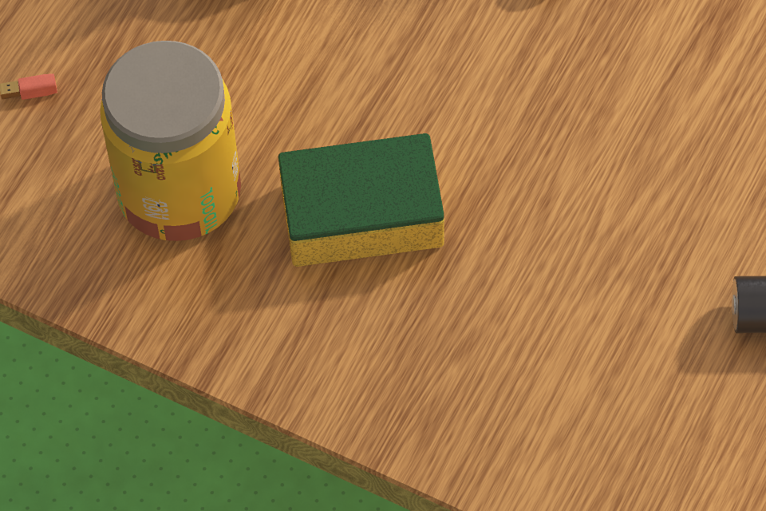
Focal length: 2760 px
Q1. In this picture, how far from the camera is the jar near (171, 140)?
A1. approx. 1.55 metres

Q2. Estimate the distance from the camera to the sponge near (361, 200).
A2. approx. 1.61 metres

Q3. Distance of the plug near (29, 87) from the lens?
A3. approx. 1.68 metres

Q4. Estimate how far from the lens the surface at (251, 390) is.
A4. approx. 1.59 metres

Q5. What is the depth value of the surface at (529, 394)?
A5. approx. 1.59 metres

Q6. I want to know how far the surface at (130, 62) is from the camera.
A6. approx. 1.57 metres

